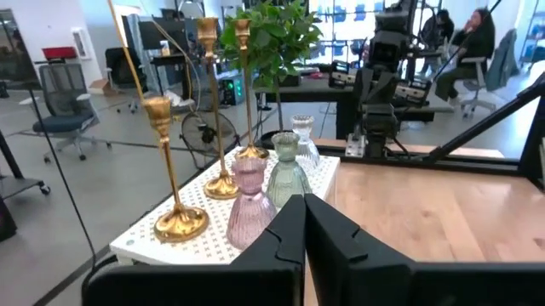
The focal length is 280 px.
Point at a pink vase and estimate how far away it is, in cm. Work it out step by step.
Pixel: (254, 209)
Endpoints: (234, 202), (274, 205)
Span in the image = sqrt((274 - 234)^2 + (205 - 202)^2) = 40 px
Real span ≈ 4.5 cm
Depth = focal length * real span / span in the image = 280 * 4.5 / 40 = 31.5 cm
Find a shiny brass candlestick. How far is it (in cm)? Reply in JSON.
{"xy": [182, 223], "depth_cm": 32.8}
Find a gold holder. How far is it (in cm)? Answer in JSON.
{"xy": [220, 188], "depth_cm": 41.2}
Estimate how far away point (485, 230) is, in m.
0.51
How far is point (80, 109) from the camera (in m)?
3.32
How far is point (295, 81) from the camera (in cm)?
118.4
